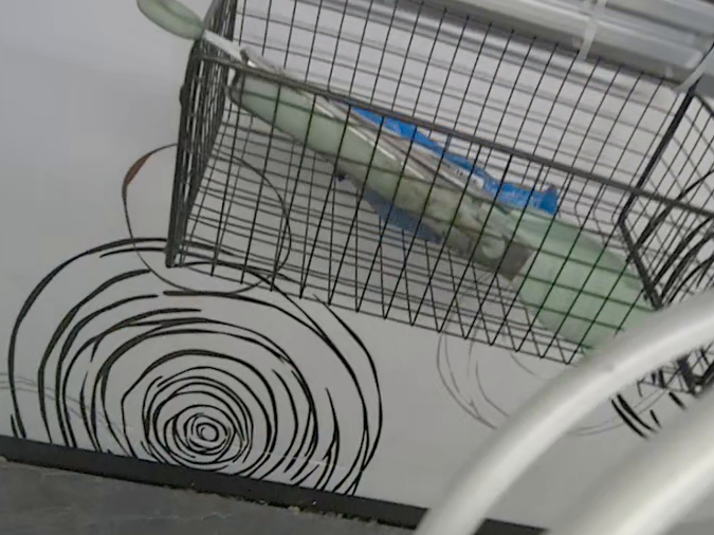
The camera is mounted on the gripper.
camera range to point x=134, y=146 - 0.50 m
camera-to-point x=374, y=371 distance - 0.59 m
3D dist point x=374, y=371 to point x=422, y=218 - 0.31 m
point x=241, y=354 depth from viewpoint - 0.58 m
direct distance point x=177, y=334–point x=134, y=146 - 0.15 m
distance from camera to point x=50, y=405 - 0.60 m
